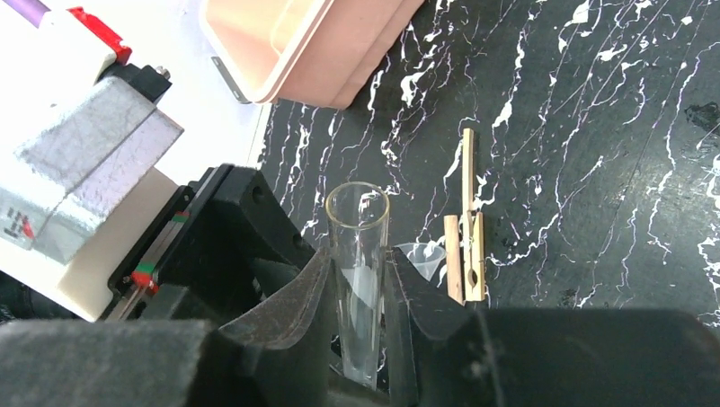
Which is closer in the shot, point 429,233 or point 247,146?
point 429,233

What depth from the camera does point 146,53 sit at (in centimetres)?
57.6

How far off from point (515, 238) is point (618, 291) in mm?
95

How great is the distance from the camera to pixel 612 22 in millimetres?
336

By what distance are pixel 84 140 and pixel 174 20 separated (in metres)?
0.589

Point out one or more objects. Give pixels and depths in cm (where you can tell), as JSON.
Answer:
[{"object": "small clear funnel", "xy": [426, 258]}, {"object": "clamp", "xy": [469, 244], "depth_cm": 39.4}]

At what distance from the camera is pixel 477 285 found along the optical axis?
38.6 cm

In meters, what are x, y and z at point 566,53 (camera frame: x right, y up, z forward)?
(0.193, 0.140, 0.358)

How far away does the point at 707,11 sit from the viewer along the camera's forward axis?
0.972 feet

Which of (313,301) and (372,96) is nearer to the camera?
(313,301)

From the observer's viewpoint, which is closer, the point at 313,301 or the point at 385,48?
the point at 313,301

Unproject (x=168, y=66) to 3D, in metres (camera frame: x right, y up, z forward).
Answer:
(-0.296, 0.212, 0.604)

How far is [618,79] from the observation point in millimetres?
331

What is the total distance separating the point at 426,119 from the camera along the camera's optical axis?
451 mm

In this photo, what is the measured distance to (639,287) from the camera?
31.2 centimetres

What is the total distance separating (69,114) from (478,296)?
1.190ft

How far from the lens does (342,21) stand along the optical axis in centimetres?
40.7

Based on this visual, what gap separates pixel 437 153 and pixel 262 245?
0.310 m
